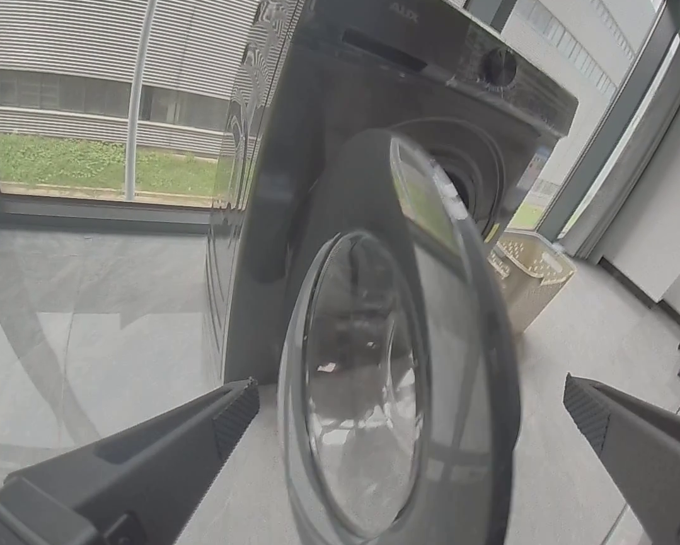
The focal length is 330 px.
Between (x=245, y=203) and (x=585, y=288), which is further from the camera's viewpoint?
(x=585, y=288)

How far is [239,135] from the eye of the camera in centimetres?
49.0

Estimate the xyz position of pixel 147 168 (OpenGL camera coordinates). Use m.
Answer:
(-0.635, 0.311, -0.976)

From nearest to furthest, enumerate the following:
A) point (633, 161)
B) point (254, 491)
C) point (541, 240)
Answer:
1. point (254, 491)
2. point (541, 240)
3. point (633, 161)

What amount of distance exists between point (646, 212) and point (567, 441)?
1.97 m

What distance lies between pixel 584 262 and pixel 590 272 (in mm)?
145

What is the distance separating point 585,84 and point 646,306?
1821 mm

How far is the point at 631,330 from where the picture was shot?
1.54m

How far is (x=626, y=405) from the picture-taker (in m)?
0.06

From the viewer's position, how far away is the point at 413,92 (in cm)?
38.1

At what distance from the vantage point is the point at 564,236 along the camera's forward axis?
2097mm

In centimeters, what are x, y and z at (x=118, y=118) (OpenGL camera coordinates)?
(-67.8, 42.1, -83.3)

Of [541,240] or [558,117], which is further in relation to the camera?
[541,240]

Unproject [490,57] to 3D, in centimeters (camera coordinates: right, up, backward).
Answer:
(20.8, 30.6, -37.1)

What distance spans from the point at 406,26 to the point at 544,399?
119.4 centimetres

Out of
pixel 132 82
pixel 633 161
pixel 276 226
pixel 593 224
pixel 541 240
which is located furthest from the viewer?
pixel 593 224

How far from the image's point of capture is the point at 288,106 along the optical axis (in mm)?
350

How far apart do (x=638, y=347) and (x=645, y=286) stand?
2.564 feet

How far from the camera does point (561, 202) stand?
77.56 inches

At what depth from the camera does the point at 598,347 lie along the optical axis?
1.31 metres

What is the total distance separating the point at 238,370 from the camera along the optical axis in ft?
2.27

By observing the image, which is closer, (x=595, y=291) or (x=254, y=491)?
(x=254, y=491)

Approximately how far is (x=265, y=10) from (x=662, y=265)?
279.7 cm
